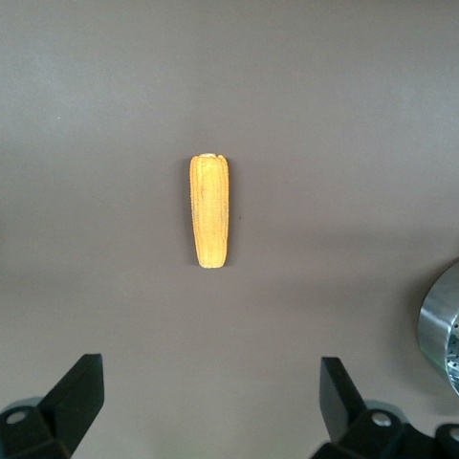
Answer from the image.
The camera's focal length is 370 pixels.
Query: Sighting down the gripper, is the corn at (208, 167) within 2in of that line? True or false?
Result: False.
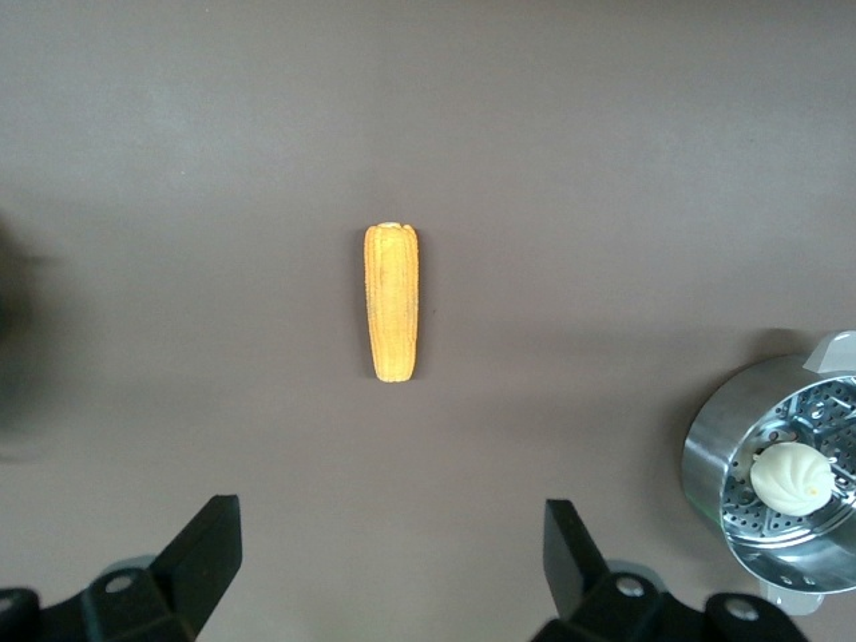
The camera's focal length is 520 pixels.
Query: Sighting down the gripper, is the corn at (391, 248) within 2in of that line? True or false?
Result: False.
